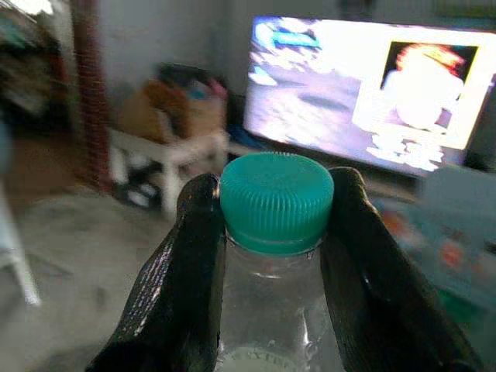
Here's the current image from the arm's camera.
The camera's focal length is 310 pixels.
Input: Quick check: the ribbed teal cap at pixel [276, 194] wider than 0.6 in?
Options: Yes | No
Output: Yes
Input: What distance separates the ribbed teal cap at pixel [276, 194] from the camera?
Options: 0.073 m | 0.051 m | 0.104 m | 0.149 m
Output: 0.073 m
